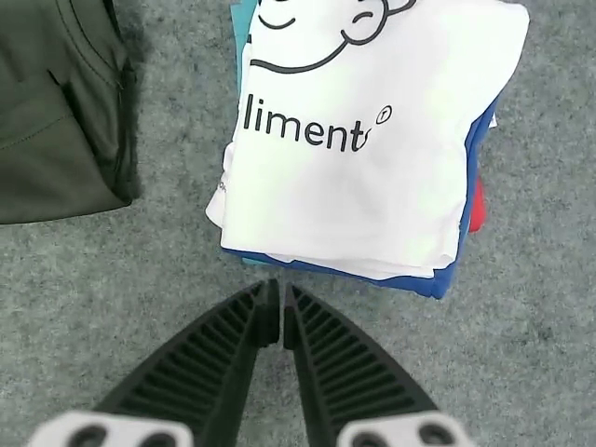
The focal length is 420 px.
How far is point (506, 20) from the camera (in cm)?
21.3
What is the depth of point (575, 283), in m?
0.323
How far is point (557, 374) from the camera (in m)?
0.314
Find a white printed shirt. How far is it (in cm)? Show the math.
Location: (368, 140)
Endpoints: (238, 102), (477, 151)
Span in the image = sqrt((477 - 238)^2 + (151 - 102)^2) = 244 px
True span ≈ 13.4 cm
Depth = focal length * true span / span in the image = 420 * 13.4 / 244 = 23.1 cm
